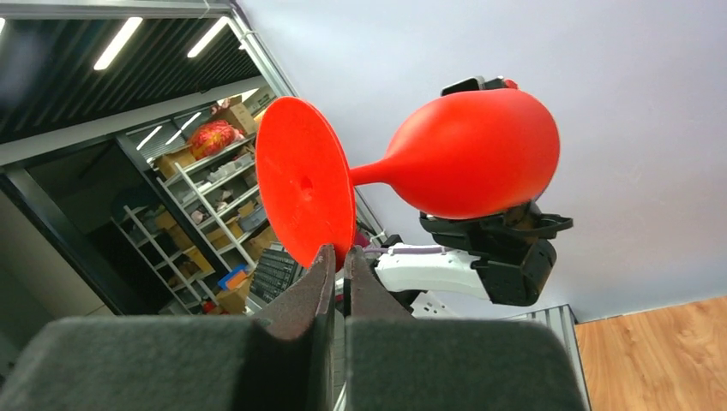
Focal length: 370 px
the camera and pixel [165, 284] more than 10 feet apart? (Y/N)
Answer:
Y.
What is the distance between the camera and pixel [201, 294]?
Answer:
14.3 feet.
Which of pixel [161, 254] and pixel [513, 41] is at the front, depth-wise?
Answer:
Pixel [513, 41].
